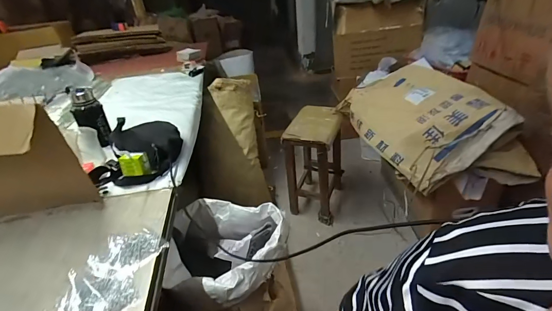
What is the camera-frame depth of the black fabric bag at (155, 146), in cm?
85.7
